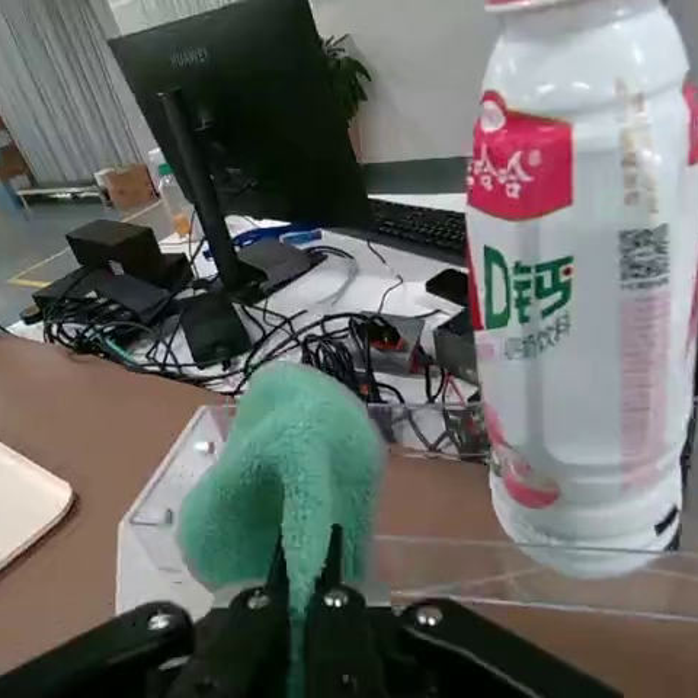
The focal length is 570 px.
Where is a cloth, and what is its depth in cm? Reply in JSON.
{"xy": [301, 451], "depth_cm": 14.6}
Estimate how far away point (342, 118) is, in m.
0.708
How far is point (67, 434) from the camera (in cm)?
68.8
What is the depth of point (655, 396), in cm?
15.5
